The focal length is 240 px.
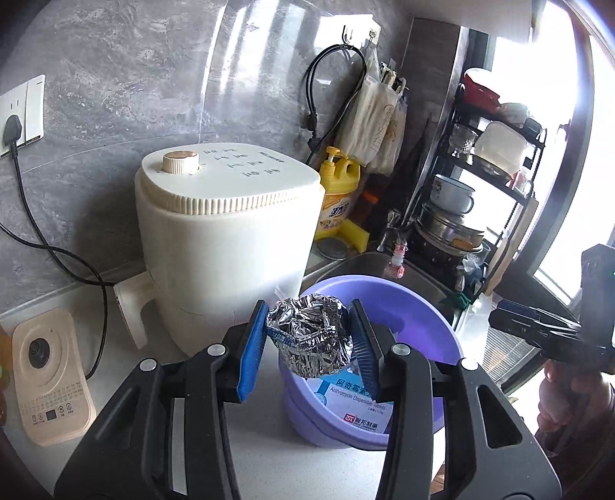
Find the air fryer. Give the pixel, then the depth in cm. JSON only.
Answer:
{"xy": [230, 245], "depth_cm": 18.5}

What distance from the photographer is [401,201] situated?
67.6 cm

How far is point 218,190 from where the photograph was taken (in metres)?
0.174

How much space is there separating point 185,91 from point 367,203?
59.0 cm

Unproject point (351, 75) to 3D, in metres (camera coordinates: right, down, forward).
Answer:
(0.107, -0.413, 0.456)

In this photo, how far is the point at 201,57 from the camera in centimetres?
24.1

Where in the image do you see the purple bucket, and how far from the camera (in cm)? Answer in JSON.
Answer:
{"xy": [419, 304], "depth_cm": 25.9}

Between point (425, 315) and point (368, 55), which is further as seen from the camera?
point (368, 55)

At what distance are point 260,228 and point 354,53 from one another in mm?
517

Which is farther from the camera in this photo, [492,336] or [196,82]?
[492,336]

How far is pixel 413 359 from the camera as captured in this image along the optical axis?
66 millimetres

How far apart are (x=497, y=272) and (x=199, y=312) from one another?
0.676m

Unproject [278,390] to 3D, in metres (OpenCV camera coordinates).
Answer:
(-0.039, 0.202, 0.287)

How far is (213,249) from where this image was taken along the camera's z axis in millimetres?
178

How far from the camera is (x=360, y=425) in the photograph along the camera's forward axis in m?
0.187

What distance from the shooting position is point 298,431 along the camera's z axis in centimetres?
23.2

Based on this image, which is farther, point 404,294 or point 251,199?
point 404,294

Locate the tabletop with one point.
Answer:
(268,454)

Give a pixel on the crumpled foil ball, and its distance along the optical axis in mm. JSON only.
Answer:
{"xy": [309, 339], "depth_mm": 105}

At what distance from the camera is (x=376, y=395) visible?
0.063m

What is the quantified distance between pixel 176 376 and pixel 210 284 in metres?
0.140
